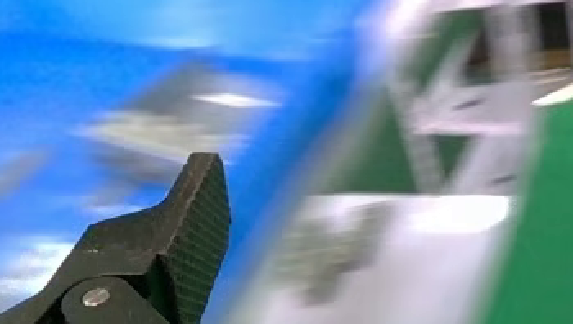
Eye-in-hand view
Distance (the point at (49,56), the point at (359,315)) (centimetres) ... 41.6
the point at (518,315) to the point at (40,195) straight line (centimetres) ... 38.6
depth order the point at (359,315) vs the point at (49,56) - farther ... point at (359,315)
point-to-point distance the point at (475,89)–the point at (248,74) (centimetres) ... 131.2
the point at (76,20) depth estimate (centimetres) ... 54.5
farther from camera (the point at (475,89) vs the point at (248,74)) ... point at (475,89)
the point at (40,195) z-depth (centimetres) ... 42.0
